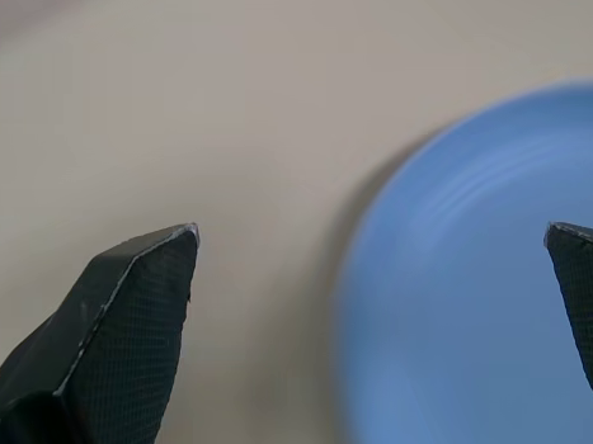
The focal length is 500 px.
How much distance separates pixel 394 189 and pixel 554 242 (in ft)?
0.300

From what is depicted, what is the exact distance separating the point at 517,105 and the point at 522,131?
11 millimetres

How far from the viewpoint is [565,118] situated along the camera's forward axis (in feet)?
0.619

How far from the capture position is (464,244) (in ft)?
0.591

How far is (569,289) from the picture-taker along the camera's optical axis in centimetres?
9.3

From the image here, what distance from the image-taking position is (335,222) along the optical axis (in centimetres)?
20.3

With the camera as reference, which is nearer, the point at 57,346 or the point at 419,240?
the point at 57,346

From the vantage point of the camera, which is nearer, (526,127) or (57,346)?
(57,346)

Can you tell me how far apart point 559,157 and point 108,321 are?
0.176 meters

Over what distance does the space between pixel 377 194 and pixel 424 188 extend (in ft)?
0.074

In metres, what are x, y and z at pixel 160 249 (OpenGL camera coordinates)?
(-0.022, -0.005, -0.085)

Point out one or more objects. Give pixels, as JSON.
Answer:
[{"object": "blue plate", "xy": [530, 310]}]

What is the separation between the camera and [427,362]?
163 mm

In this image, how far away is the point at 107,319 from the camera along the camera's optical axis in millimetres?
66

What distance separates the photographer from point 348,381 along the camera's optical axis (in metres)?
0.161

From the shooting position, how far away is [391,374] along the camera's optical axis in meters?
0.162

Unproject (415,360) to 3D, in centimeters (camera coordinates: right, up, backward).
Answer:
(3.9, -4.6, -16.4)
